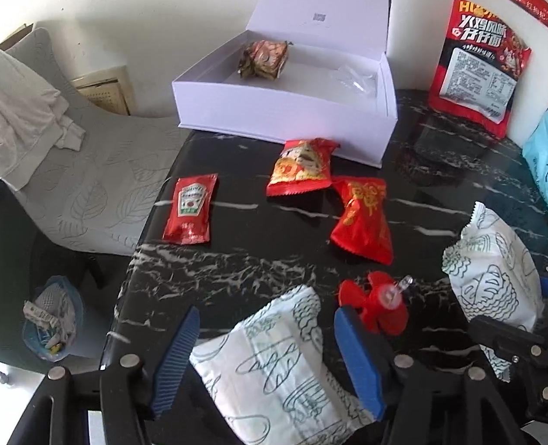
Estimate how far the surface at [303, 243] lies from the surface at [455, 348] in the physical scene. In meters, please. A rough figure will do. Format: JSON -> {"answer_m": 0.15}
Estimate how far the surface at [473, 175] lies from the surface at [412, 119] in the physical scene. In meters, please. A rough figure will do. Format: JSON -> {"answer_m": 0.11}
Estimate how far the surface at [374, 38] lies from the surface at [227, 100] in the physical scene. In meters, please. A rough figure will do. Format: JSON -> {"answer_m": 0.28}
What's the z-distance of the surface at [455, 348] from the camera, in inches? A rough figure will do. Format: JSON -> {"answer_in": 6}
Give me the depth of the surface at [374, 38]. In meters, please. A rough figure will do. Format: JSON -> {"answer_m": 0.32}
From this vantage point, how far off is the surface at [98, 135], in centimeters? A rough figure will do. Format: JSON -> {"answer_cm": 67}
